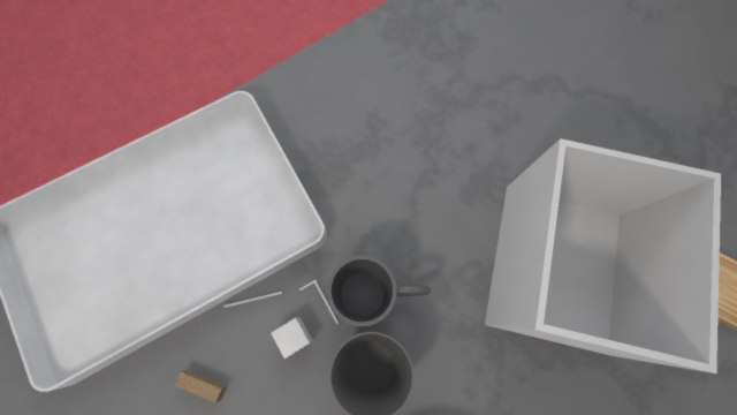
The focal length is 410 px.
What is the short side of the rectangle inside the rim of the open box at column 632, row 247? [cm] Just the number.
14.3

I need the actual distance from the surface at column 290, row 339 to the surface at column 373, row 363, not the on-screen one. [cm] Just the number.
10.5

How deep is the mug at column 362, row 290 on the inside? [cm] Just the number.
8.2

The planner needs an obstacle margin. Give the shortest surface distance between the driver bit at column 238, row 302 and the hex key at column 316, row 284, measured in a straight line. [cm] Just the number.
2.2

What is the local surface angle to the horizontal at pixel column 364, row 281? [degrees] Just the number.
0

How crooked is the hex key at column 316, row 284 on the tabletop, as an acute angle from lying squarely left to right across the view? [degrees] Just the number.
60

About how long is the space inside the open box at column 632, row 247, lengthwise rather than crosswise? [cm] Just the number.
17.2

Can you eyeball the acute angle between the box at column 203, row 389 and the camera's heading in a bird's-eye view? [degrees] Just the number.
71

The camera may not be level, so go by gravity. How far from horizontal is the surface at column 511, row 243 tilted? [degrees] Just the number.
90

